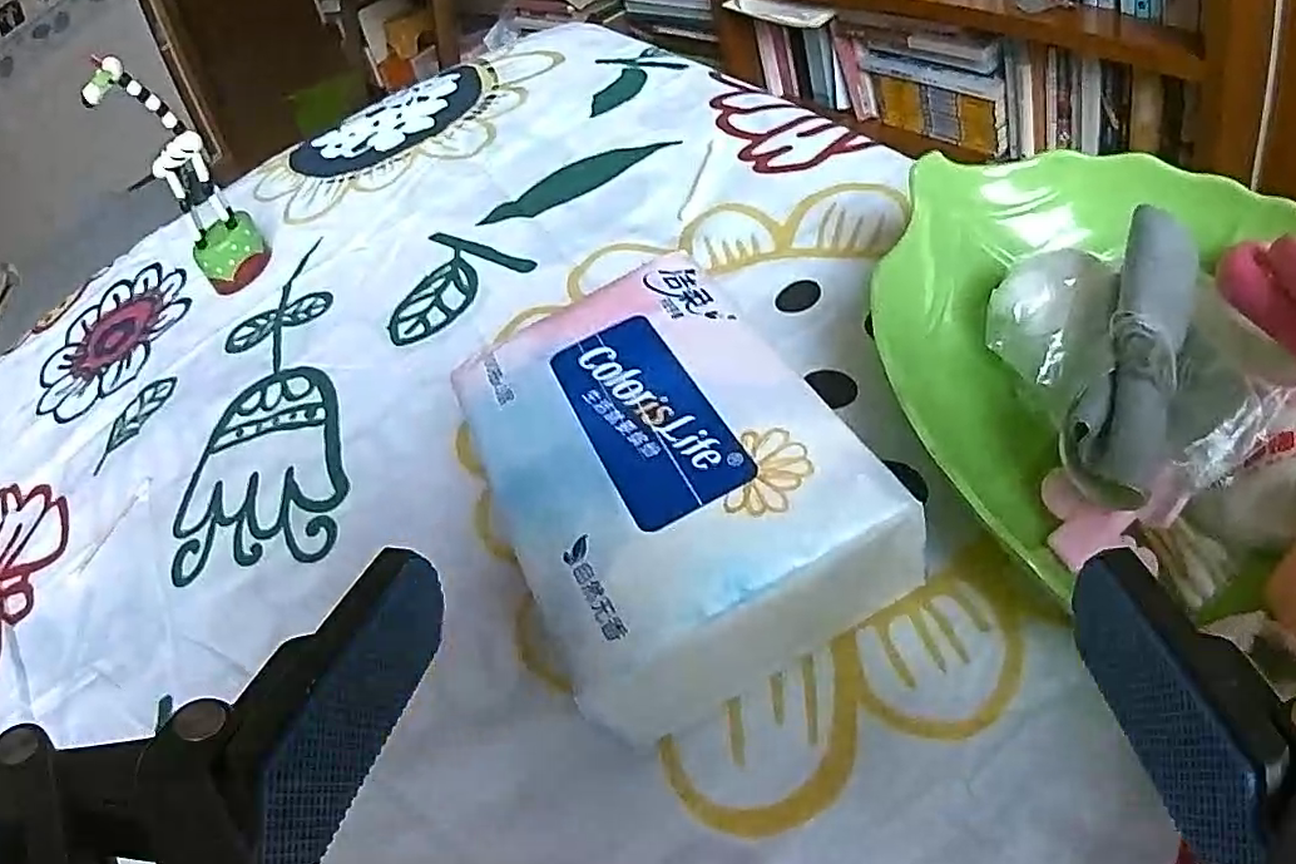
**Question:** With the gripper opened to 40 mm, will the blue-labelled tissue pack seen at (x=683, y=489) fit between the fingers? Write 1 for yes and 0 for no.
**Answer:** 0

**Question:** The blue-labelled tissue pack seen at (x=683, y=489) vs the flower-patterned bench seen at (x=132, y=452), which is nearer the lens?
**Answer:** the blue-labelled tissue pack

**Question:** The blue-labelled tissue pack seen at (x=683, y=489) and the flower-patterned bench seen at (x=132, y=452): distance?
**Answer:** ~32.1 cm

